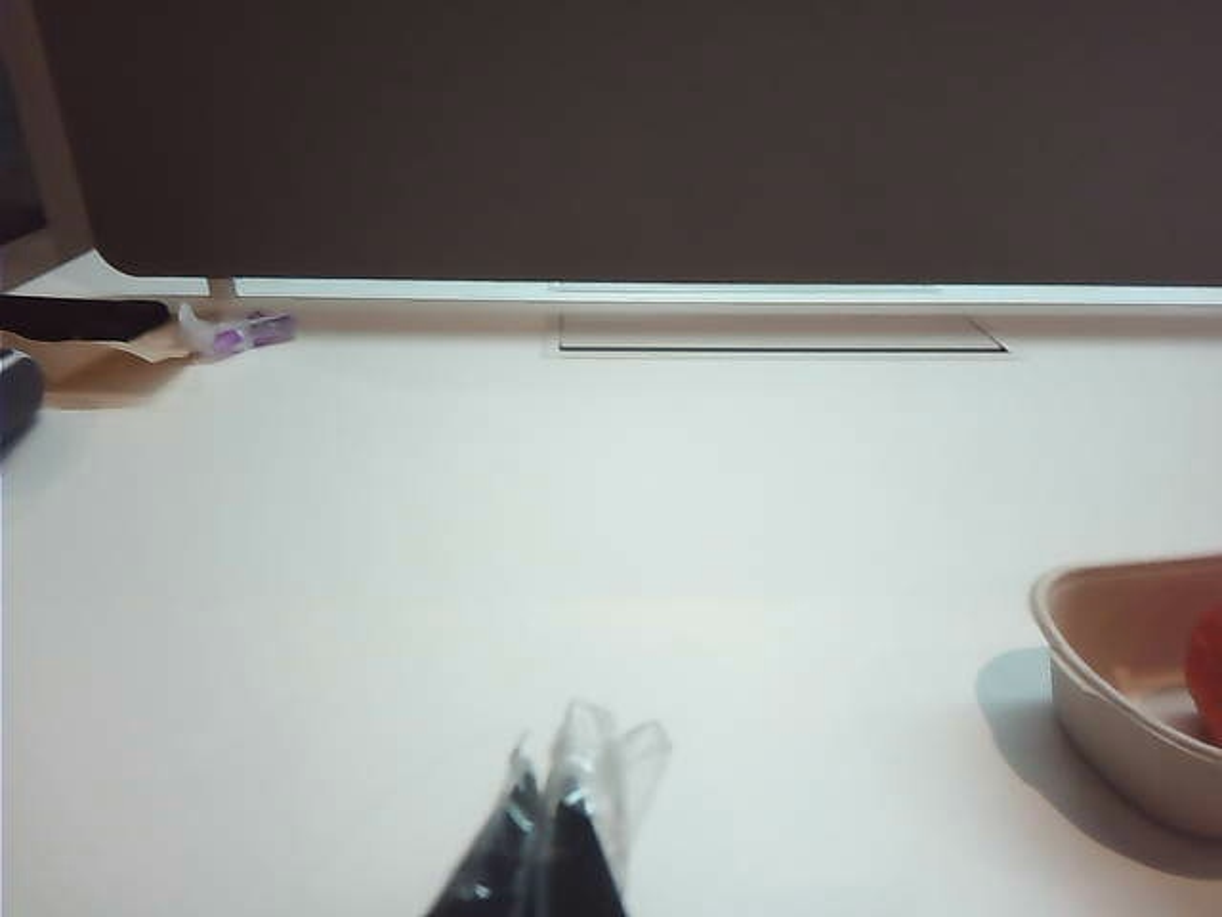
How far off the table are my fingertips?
16.5 centimetres
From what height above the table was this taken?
24.2 centimetres
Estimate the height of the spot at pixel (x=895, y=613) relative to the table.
0.0 centimetres
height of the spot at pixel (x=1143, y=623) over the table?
2.7 centimetres
